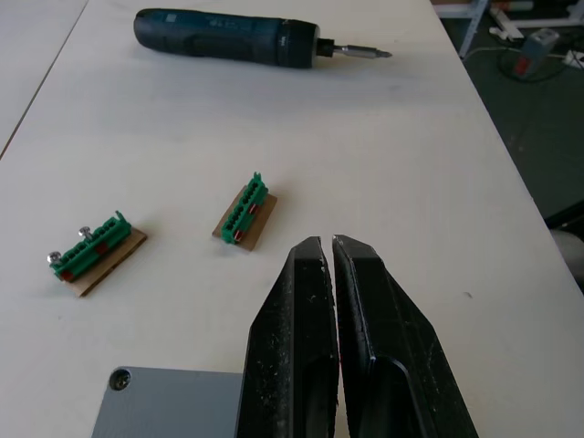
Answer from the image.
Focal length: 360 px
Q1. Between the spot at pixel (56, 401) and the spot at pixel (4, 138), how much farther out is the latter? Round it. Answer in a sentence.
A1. Compared with the spot at pixel (56, 401), the spot at pixel (4, 138) is farther from the lens by 4 in.

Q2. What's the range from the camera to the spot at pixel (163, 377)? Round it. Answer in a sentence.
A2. Seen from the camera, the spot at pixel (163, 377) lies at a depth of 5 in.

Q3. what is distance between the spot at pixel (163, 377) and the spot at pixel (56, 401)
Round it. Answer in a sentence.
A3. In the real scene, the spot at pixel (163, 377) and the spot at pixel (56, 401) are separated by 3 in, point to point.

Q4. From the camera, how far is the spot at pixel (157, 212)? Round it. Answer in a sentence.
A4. By my estimate, the spot at pixel (157, 212) is 9 in from the camera.

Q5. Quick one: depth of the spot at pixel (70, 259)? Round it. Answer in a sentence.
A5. Relative to the camera, the spot at pixel (70, 259) sits at a depth of 8 in.

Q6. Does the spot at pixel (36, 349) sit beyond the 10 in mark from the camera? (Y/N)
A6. N

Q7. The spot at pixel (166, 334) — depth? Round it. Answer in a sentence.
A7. The estimated depth of the spot at pixel (166, 334) from the camera is 8 in.

